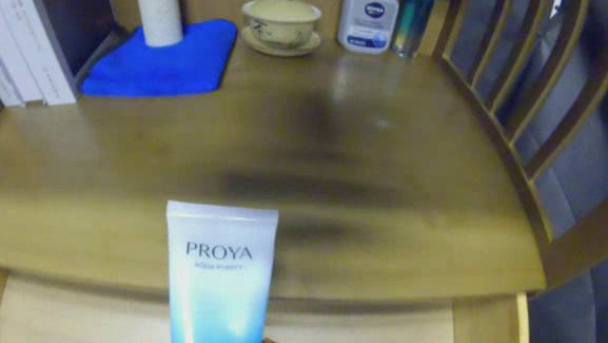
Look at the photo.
what depth is pixel (x=448, y=131) at
Answer in millimeters.

Estimated at 314 millimetres.

depth from camera for pixel (x=85, y=54)
Answer in millimeters.

Approximately 279 millimetres.

what is distance of pixel (x=367, y=284) to the camera
Answer in millimeters.

The camera is 195 millimetres from pixel (x=367, y=284).

need distance pixel (x=152, y=83) to pixel (x=117, y=313)
Answer in millimeters.

Around 254 millimetres, point to point.

Kindly provide the distance between pixel (x=182, y=22) and pixel (x=85, y=54). Answer in millimeters.

Around 139 millimetres.

camera distance: pixel (x=182, y=22) less than pixel (x=105, y=118)?

no

What is the depth value of pixel (x=117, y=313)? Answer in millimeters.

Depth: 256 millimetres.

pixel (x=152, y=83) further than 400 millimetres from cam

no

